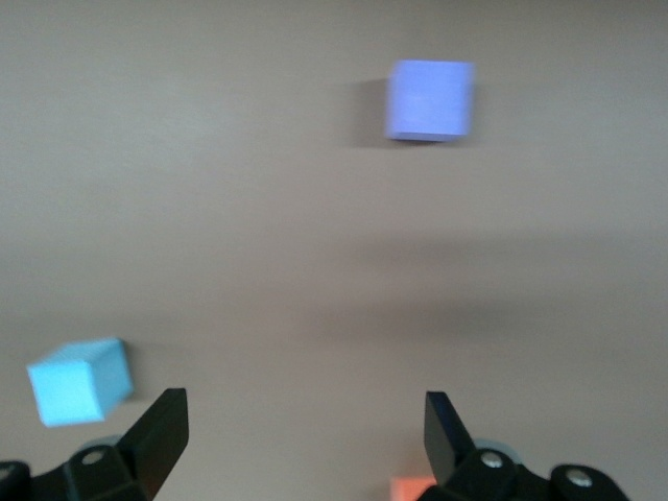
1. What's the camera's distance to the blue block at <80, 381> (centimeters)?
~39 centimeters
2. What's the camera's distance to the spot at pixel <243, 86> (centimeters)?
~40 centimeters
3. What's the camera's distance to the spot at pixel <590, 252> (centimeters)?
~43 centimeters
4. What's the camera's distance to the purple block at <429, 99> (centimeters)?
~35 centimeters
5. What's the camera's distance to the spot at pixel <232, 338> (centimeters)?
~45 centimeters
6. What's the camera's distance to the spot at pixel <211, 341> (centimeters)?
~45 centimeters
